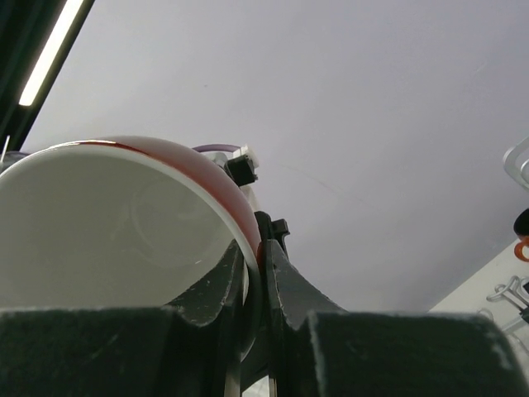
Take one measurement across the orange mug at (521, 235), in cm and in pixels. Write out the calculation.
Real span: about 7.8 cm
Edges: (521, 213), (521, 260)
Apparent span = 260 - 213 = 47 px
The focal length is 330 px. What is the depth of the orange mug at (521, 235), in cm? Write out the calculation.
Depth = focal length * real span / apparent span = 330 * 7.8 / 47 = 54.8 cm
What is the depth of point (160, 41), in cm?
65.7
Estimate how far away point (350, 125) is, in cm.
63.3
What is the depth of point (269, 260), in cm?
11.3
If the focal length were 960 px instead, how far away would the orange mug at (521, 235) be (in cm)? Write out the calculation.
Depth = focal length * real span / apparent span = 960 * 7.8 / 47 = 159.3 cm
